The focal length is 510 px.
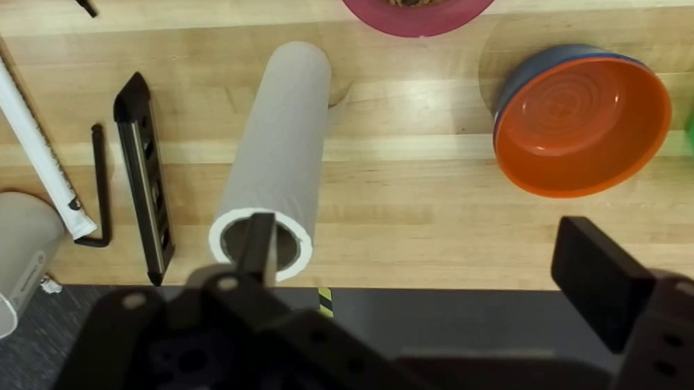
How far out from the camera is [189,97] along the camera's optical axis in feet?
1.42

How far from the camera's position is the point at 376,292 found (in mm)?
2052

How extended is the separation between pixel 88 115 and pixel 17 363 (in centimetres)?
278.4

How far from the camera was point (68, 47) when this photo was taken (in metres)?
0.41

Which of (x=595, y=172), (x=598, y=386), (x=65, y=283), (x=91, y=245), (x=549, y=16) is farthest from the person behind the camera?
(x=65, y=283)

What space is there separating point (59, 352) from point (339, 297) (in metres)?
1.56

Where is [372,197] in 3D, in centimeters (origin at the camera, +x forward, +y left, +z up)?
(49.5, -2.4, -0.2)

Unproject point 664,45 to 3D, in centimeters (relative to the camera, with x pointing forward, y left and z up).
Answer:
(39.2, -23.7, 11.2)

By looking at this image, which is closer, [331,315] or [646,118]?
[646,118]

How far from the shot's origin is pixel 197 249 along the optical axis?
1.816ft

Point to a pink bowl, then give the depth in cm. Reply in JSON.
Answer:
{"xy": [413, 21], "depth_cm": 35.3}

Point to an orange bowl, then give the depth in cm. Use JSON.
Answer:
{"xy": [580, 129], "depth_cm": 42.4}

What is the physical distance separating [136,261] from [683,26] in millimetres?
557

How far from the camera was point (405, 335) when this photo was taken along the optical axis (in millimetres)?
2208

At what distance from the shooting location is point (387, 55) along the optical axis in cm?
40.4

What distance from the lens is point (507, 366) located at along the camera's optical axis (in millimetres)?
95

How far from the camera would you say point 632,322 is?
0.13m

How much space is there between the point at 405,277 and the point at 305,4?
0.31 metres

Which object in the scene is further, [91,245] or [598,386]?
[91,245]
